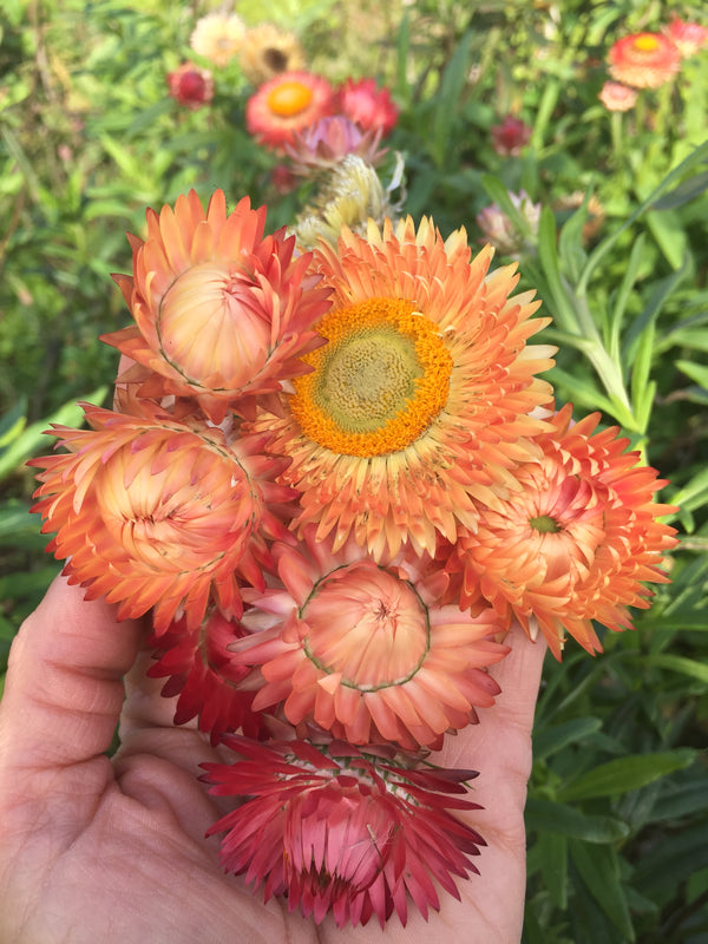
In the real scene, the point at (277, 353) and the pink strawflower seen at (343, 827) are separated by 8.7 cm, point to point.
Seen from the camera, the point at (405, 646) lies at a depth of 20.9 cm.
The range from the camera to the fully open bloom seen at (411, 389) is 22.0 cm.
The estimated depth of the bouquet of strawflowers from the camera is 21.2 cm.
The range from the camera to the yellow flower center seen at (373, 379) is 21.9 cm.
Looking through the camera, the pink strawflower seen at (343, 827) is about 20.1 cm away.
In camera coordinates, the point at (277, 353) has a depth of 19.7 cm.
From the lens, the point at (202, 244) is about 20.5 cm away.
